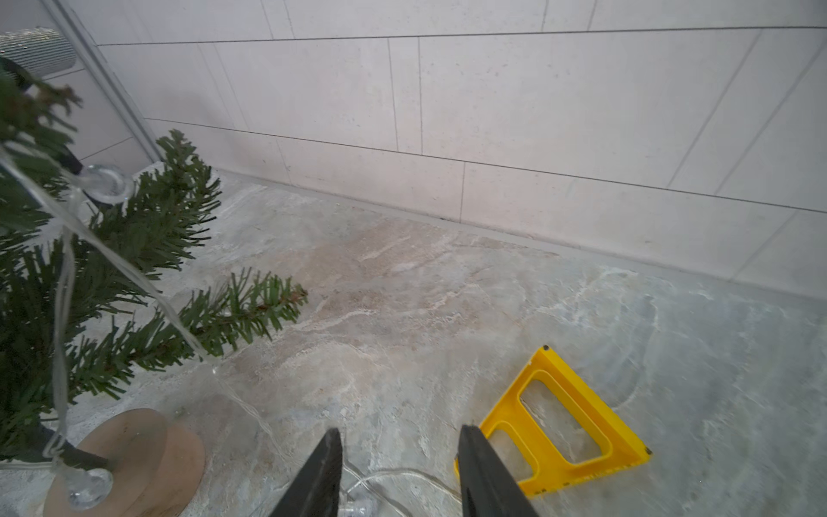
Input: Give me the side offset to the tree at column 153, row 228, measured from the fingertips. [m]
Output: That's 0.148m to the left.
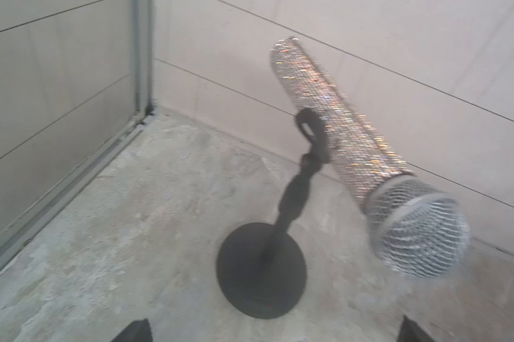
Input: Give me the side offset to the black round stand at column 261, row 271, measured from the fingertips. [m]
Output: That's 0.016m to the left.
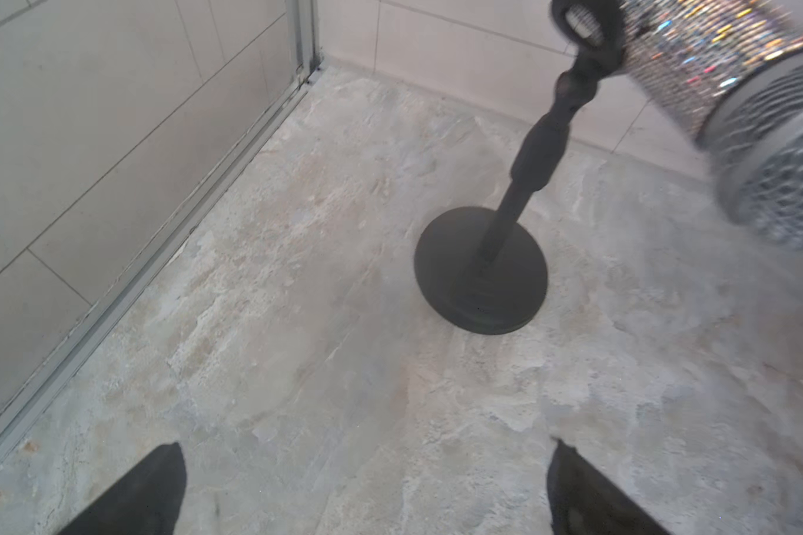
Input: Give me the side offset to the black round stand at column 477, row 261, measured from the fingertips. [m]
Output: That's 0.095m to the right.
